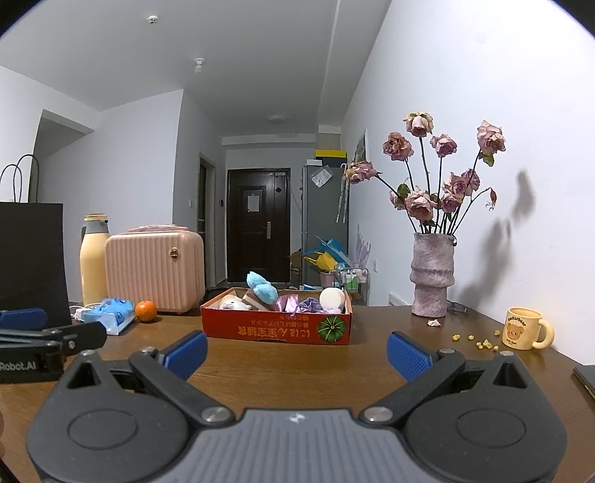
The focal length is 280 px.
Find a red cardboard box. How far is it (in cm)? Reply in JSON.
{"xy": [327, 329], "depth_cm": 56.2}
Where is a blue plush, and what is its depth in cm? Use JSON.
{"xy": [257, 282], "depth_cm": 63.0}
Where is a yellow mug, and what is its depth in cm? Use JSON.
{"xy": [523, 322], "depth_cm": 44.2}
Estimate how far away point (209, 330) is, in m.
0.594
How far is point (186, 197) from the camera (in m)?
3.213
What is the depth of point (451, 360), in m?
0.079
